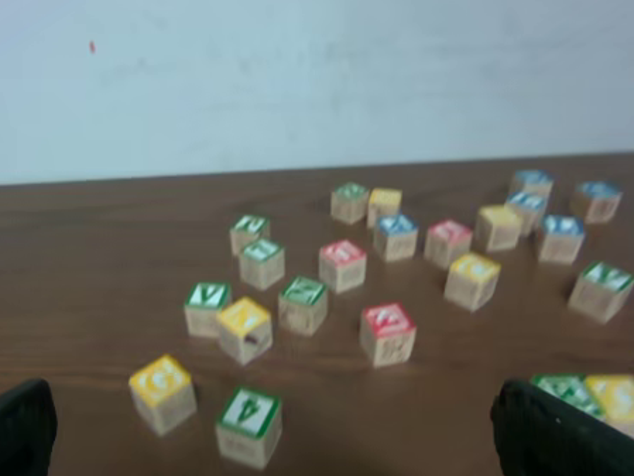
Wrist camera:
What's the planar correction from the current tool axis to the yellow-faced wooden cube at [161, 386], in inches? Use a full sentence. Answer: The alignment correction needed for the yellow-faced wooden cube at [161, 386] in the end effector's frame is 2.7 in left and 5.3 in down.
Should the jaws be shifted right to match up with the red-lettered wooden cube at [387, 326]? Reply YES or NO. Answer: YES
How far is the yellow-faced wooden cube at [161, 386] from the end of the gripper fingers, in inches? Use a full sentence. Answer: The gap from the gripper tips to the yellow-faced wooden cube at [161, 386] is around 8.3 in.
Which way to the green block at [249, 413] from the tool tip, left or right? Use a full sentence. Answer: To line up with the green block at [249, 413], the gripper must shift left.
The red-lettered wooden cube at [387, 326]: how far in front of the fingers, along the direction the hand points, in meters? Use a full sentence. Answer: Along where the gripper points, the separation between its tips and the red-lettered wooden cube at [387, 326] is 0.192 m.
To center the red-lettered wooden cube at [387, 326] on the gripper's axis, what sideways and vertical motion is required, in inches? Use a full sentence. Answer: To center the red-lettered wooden cube at [387, 326] on the tool axis, the gripper moves 3.2 in right and 4.8 in down.
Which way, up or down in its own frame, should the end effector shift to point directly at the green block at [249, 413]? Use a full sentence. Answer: To aim directly at the green block at [249, 413], the end effector must shift, in its own frame, down.
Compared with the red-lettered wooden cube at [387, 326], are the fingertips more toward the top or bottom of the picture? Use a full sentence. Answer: The fingertips are nearer the bottom of the picture than the red-lettered wooden cube at [387, 326].
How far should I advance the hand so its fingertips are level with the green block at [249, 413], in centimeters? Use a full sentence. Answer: The along-axis distance from the fingertips to the green block at [249, 413] works out to 12.8 cm.
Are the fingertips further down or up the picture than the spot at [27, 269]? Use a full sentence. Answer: In the picture, the fingertips appear further down.
